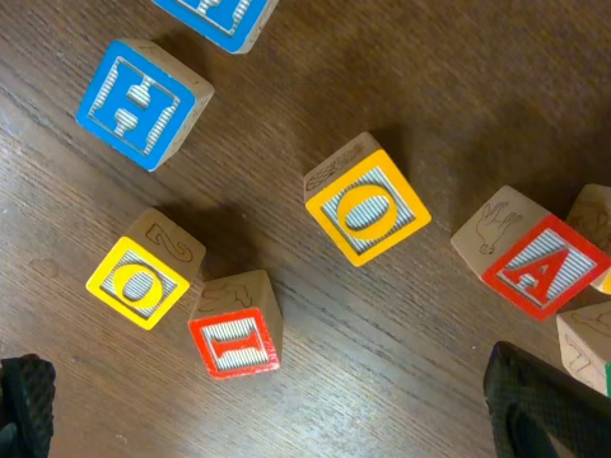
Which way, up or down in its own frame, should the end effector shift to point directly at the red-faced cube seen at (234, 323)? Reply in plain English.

For pointing at the red-faced cube seen at (234, 323), the required vertical shift in the gripper's frame is down.

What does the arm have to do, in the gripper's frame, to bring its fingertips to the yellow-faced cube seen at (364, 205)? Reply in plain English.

Looks like 3.5 cm right, 2.1 cm up and 5.2 cm forward.

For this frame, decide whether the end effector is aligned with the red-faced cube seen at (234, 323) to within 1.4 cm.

No.

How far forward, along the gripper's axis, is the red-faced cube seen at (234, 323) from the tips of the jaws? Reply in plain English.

5.4 cm forward.

